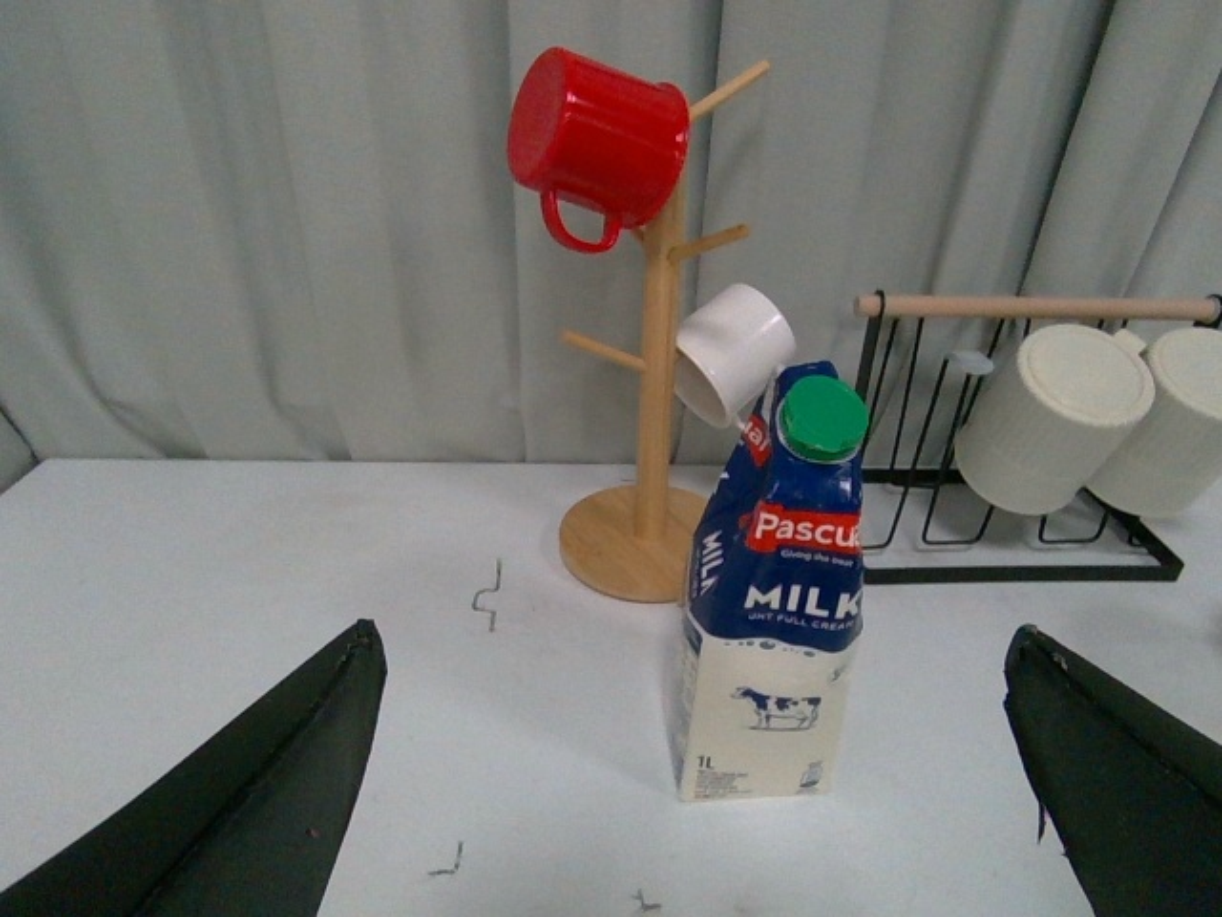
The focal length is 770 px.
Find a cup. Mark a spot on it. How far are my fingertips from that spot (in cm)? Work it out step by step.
Where the fingertips would meet: pixel (678, 631), depth ≈ 10.2 cm
Cup: pixel (596, 132), depth ≈ 35.2 cm
Forward = object depth - fingertip depth = 35.2 - 10.2 = 25.0 cm
Right of the fingertips ≈ -1.6 cm
Down from the fingertips ≈ -17.8 cm
Total distance = √(forward² + right² + down²) = √(25.0² + (-1.6)² + (-17.8)²) = 30.7 cm
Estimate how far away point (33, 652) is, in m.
0.448
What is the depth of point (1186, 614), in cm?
49.3
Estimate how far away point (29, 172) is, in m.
0.485
